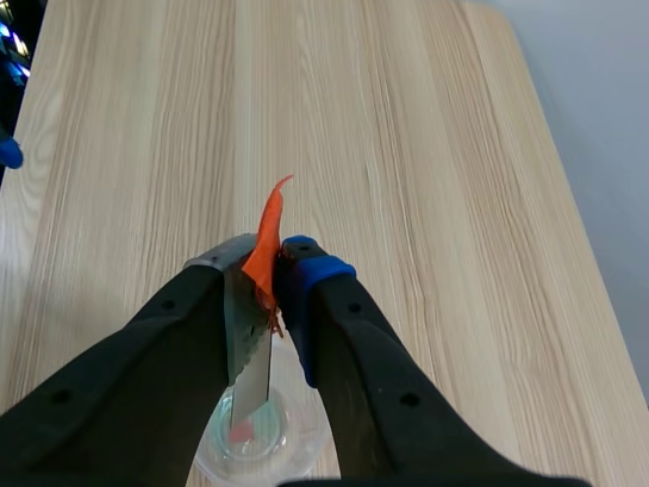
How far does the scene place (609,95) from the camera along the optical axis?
709 millimetres

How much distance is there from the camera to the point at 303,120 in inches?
20.48

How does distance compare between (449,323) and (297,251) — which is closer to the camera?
(297,251)

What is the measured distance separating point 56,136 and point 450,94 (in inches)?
17.84

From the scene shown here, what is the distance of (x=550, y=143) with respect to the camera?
1.957ft

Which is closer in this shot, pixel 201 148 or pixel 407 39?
pixel 201 148

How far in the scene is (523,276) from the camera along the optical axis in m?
0.494

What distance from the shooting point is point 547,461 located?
412 millimetres

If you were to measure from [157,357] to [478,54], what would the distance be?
2.213 ft

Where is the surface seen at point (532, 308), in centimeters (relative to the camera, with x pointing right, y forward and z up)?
(21.4, 47.9, -6.7)

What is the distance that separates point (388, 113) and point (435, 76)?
0.334 ft

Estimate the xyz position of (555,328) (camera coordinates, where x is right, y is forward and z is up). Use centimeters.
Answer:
(23.6, 47.5, -8.6)

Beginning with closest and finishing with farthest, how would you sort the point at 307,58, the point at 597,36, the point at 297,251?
the point at 297,251 < the point at 307,58 < the point at 597,36

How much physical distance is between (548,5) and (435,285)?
0.485 metres

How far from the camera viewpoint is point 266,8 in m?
0.584

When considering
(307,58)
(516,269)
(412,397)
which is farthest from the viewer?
(307,58)

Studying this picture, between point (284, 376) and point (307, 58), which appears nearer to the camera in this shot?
point (284, 376)

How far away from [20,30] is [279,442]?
43.27 inches

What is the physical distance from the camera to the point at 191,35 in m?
0.538

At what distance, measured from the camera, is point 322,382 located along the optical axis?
100 millimetres

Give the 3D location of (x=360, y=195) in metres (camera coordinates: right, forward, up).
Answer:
(0.038, 0.494, 0.050)

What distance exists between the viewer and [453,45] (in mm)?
636

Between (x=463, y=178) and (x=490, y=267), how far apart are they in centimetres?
11.2
